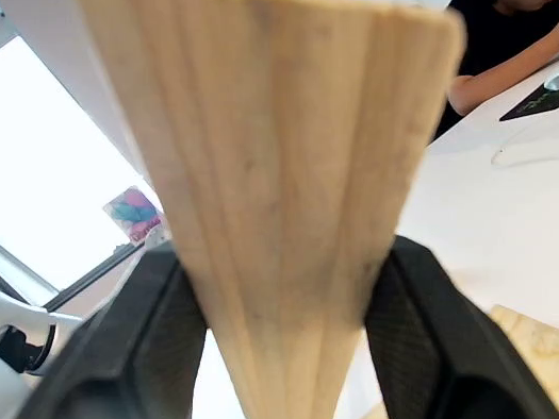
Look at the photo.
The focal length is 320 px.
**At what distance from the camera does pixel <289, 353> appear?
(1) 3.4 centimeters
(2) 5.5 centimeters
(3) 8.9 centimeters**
(3) 8.9 centimeters

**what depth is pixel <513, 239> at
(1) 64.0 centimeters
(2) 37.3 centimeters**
(2) 37.3 centimeters

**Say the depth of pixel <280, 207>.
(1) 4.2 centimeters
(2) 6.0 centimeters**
(2) 6.0 centimeters

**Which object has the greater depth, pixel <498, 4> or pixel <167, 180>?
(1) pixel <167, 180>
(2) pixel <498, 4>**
(2) pixel <498, 4>

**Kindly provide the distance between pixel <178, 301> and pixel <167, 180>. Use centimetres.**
2.5 centimeters

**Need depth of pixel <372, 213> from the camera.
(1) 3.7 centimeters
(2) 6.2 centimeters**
(2) 6.2 centimeters

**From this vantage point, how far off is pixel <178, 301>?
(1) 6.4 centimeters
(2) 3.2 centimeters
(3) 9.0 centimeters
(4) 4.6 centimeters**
(1) 6.4 centimeters

